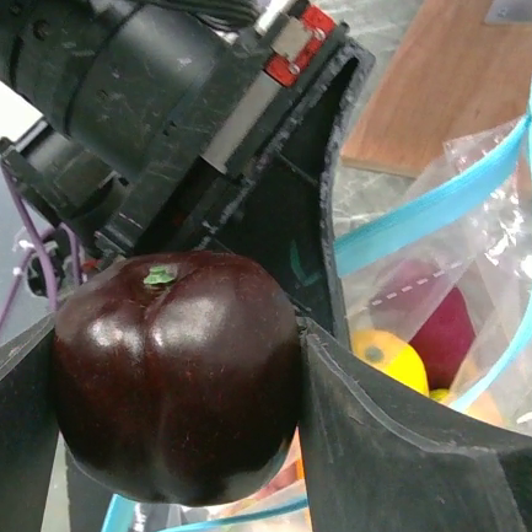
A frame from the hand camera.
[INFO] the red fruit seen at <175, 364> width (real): 5.7 cm
